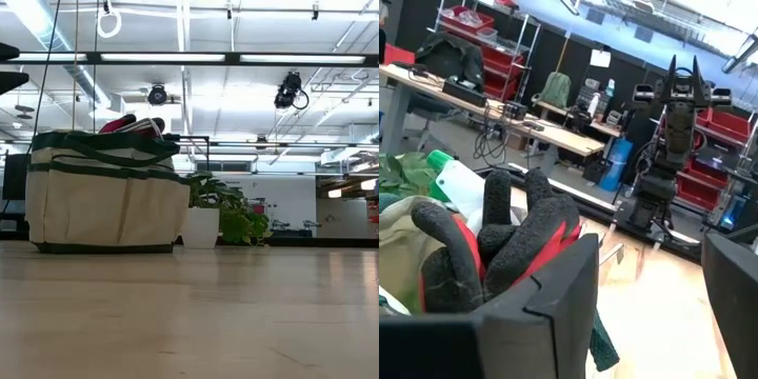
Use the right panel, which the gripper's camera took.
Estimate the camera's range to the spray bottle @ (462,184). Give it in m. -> 0.272 metres
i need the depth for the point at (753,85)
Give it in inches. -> 178.9 inches
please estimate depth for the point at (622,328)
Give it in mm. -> 436 millimetres
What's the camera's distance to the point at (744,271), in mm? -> 72 millimetres
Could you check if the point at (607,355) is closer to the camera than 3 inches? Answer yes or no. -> No
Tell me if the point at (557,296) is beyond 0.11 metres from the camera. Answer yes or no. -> No
